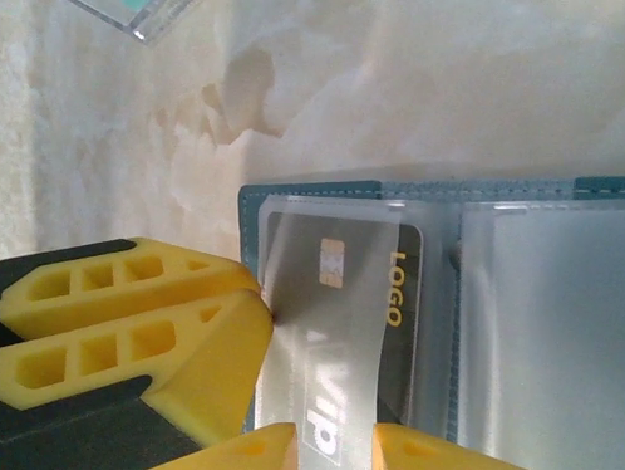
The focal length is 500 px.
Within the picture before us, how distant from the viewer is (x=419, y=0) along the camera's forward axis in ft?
0.35

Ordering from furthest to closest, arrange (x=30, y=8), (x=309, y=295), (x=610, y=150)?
(x=30, y=8) → (x=309, y=295) → (x=610, y=150)

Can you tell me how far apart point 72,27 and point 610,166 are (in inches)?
10.47

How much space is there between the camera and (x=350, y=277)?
0.361 feet

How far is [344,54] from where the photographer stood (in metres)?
0.12

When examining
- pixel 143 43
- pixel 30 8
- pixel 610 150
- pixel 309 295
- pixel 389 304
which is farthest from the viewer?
pixel 30 8

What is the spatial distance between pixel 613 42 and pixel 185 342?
0.333ft

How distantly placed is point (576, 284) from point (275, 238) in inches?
2.99

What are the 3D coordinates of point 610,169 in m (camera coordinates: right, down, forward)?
(0.050, -0.011, 0.080)

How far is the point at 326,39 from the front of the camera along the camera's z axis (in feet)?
0.42

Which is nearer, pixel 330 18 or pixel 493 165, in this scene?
pixel 493 165

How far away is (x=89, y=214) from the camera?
10.46 inches

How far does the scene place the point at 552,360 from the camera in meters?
0.08

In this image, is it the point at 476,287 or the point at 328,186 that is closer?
the point at 476,287

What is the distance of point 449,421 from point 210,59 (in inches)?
5.29

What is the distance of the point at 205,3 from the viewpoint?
167 millimetres

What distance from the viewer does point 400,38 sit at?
0.362 feet

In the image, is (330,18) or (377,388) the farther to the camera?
(330,18)

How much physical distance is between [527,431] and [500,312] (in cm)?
2.2

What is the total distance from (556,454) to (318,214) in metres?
0.07

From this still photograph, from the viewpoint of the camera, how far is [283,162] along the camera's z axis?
14.4cm

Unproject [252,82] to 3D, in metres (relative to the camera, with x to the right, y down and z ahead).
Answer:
(-0.018, -0.046, 0.152)

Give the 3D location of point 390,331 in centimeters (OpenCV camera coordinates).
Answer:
(1.6, 2.0, 10.1)
